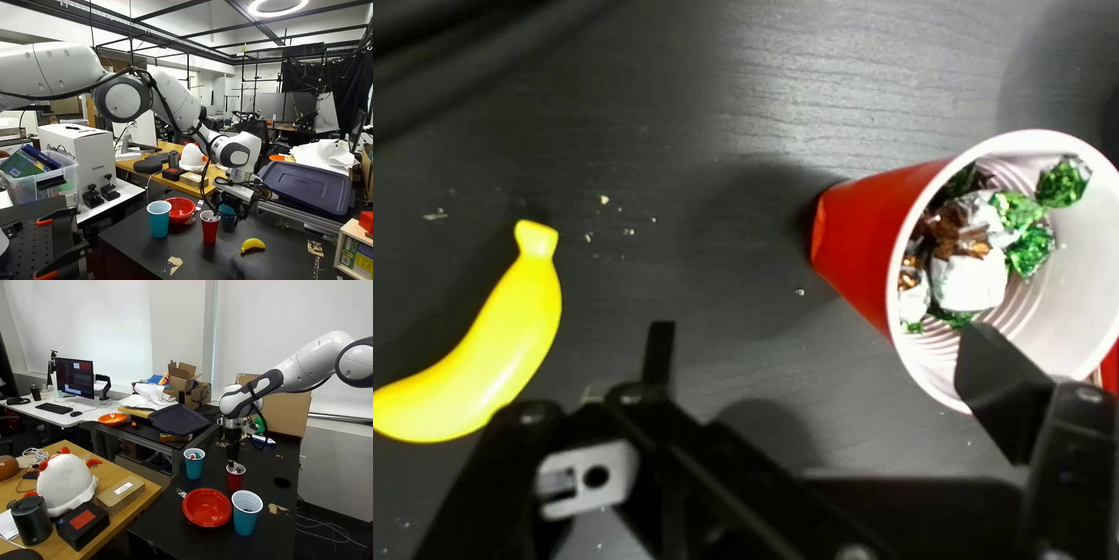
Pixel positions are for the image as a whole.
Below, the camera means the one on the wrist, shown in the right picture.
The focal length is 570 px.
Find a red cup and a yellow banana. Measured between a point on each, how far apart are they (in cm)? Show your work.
Red cup: pixel (869, 242), depth ≈ 16.1 cm
Yellow banana: pixel (479, 350), depth ≈ 21.0 cm
Gap across the image ≈ 13.5 cm
Depth gap = 21.0 − 16.1 = 4.9 cm
Total distance = √(gap across the image² + depth gap²) = √(13.5² + 4.9²) = 14.4 cm
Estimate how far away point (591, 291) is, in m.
0.235
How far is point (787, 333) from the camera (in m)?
0.256
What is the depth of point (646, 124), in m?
0.226
